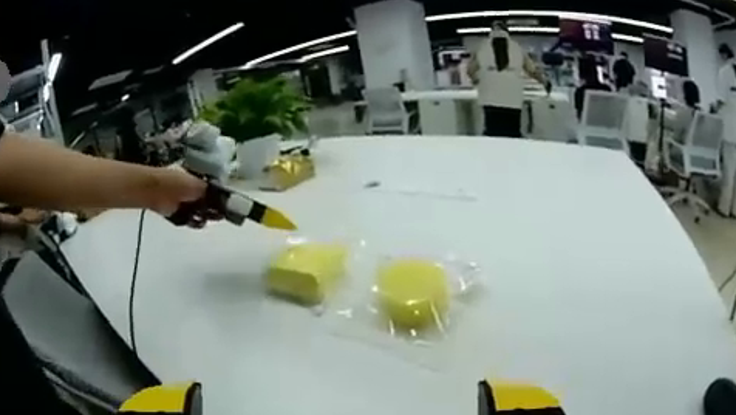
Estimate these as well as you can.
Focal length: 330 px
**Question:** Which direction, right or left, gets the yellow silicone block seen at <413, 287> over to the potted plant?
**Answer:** left

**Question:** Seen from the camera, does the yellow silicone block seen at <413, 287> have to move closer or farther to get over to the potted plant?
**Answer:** farther

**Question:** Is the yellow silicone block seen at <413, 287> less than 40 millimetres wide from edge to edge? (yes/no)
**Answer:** No.

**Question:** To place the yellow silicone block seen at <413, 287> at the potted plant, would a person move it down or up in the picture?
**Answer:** up

